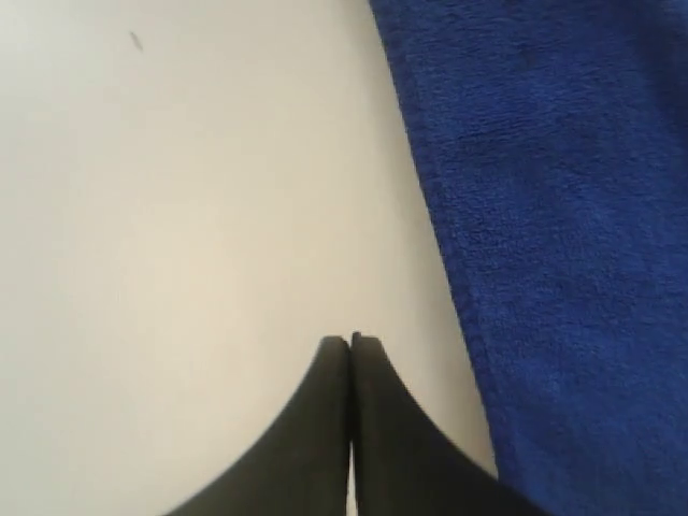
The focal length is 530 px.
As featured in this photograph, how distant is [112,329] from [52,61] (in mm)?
86

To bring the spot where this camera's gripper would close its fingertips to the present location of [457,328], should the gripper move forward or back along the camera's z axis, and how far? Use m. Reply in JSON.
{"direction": "forward", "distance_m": 0.040}

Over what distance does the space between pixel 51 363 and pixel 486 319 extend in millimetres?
133

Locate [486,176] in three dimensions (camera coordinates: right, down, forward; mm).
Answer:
(39, -16, 144)

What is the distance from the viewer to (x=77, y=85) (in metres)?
0.167

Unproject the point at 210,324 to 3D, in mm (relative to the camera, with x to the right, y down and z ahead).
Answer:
(-41, 28, 164)

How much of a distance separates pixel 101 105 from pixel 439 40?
10.5 cm

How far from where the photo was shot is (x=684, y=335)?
144 mm

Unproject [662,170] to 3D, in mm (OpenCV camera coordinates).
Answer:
(87, -17, 146)

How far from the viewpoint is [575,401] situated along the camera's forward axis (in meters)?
0.144

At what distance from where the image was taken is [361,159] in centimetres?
16.2

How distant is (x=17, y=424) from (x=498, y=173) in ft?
0.540

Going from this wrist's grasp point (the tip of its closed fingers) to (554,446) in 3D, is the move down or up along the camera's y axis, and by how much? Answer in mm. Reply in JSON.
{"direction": "down", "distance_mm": 25}

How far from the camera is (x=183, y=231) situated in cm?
16.5

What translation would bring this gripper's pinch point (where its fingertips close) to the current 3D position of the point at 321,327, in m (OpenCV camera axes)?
(-0.008, -0.003, 0.042)

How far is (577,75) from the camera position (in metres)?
0.146

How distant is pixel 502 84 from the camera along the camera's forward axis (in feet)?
0.476

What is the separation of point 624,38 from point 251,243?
0.120m

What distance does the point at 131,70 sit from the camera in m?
0.166

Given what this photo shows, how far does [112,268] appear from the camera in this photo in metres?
0.166

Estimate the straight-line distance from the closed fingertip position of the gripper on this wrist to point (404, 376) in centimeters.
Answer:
4.5

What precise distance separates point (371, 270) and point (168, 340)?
0.219ft
